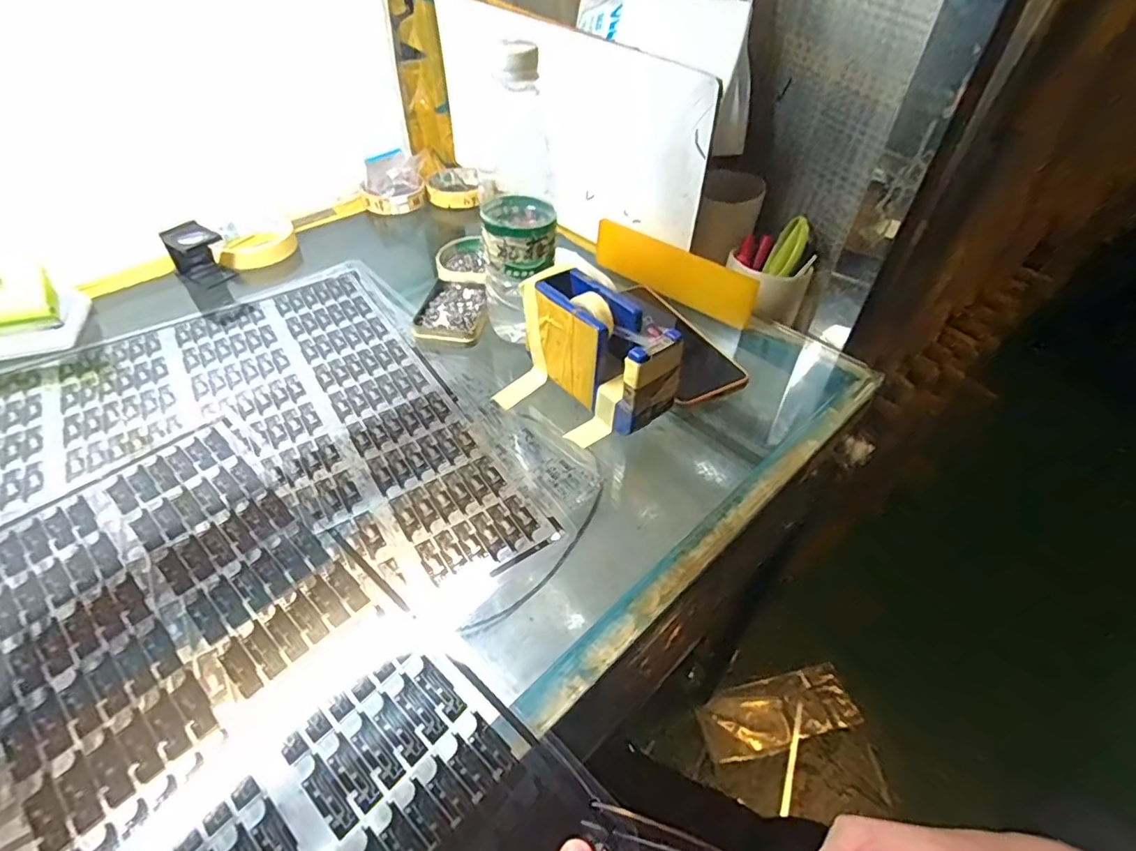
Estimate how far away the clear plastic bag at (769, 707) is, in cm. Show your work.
Edges: (703, 740), (850, 696)
Real size ≈ 27.9 cm
Size in pixels = √((850 - 703)² + (740 - 696)²) = 153 px
Focal length ≈ 550 px
Depth = focal length × real size / size in pixels = 550 × 27.9 / 153 = 100.3 cm
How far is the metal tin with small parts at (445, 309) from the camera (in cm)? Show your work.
Edges: (414, 317), (486, 317)
Real size ≈ 6.9 cm
Size in pixels = 486 - 414 = 72 px
Depth = focal length × real size / size in pixels = 550 × 6.9 / 72 = 52.7 cm
